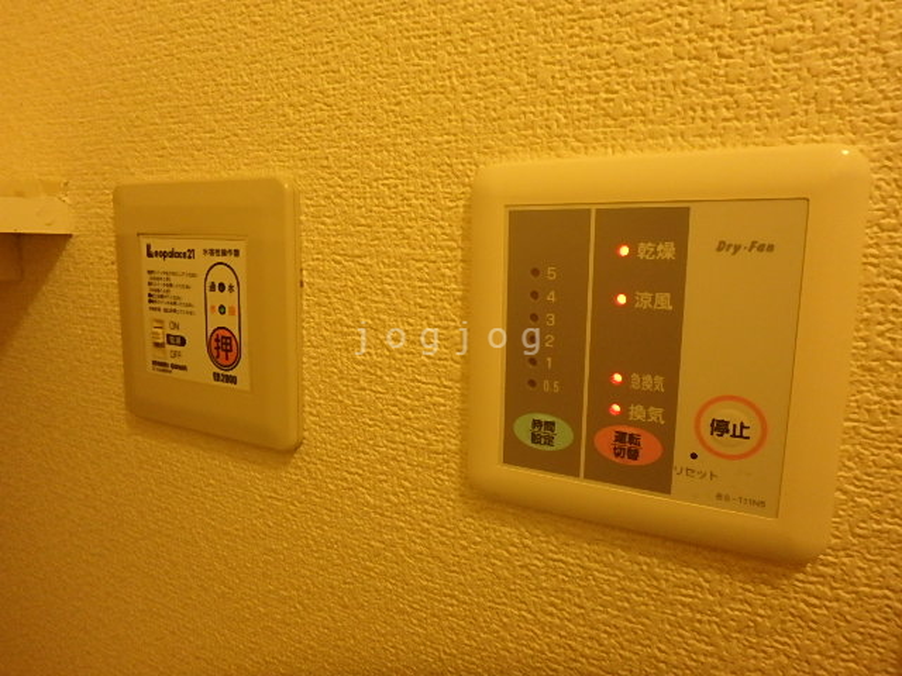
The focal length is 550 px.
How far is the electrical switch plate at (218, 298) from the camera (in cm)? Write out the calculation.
Edge pixels: (225, 178), (223, 439)
Actual size ≈ 12.7 cm
Apparent size = √((225 − 223)² + (439 − 178)²) = 261 px
Distance = focal length × actual size ÷ apparent size = 550 × 12.7 ÷ 261 = 26.8 cm
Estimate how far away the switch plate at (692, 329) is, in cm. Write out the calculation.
Edge pixels: (702, 151), (705, 545)
Actual size ≈ 12.8 cm
Apparent size = √((705 − 702)² + (545 − 151)²) = 394 px
Distance = focal length × actual size ÷ apparent size = 550 × 12.8 ÷ 394 = 17.9 cm
